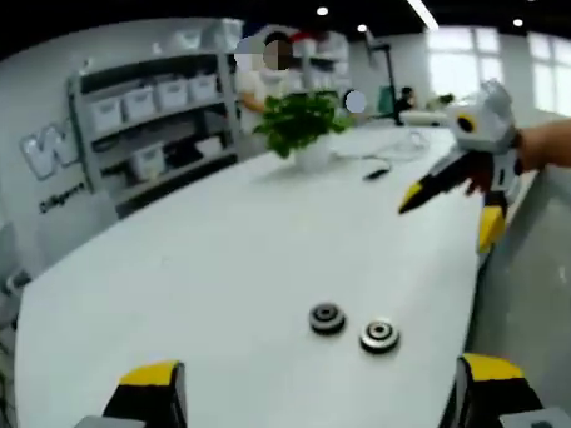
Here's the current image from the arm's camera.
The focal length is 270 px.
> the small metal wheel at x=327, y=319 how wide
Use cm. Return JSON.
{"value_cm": 4.1}
